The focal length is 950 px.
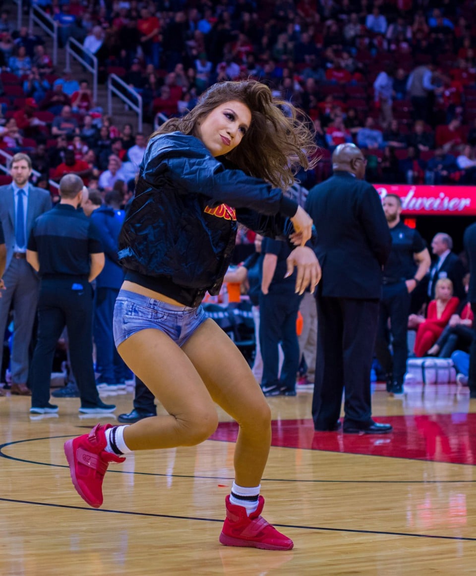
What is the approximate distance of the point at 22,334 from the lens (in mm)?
8977

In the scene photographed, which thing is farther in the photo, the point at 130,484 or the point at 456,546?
the point at 130,484

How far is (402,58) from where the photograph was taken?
20.7 m

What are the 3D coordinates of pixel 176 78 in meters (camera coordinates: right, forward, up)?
(-1.15, 17.91, 3.94)

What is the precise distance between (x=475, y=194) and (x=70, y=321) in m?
10.8

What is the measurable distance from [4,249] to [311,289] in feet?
15.7

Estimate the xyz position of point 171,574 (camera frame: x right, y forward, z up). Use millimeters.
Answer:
(-197, 2838, -854)

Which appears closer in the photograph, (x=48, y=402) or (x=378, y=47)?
(x=48, y=402)

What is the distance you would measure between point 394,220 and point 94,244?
345 cm

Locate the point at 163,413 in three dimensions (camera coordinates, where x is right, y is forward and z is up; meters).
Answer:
(-0.58, 7.45, -0.99)

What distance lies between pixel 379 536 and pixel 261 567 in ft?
2.01

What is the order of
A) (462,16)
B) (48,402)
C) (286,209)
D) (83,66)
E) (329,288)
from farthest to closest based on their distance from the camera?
(462,16) > (83,66) > (48,402) > (329,288) > (286,209)

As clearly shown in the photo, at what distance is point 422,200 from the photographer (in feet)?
54.0

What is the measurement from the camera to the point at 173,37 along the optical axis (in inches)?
747

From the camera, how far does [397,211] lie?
9609 mm

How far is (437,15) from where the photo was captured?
2205cm

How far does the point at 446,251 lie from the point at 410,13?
11861 millimetres

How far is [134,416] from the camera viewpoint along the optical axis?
6.82m

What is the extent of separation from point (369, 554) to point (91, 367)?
14.9ft

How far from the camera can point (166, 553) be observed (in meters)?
3.11

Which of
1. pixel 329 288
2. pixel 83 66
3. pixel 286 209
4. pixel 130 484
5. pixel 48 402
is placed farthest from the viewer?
pixel 83 66

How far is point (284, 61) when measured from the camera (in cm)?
1958

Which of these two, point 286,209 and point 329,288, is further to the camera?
point 329,288
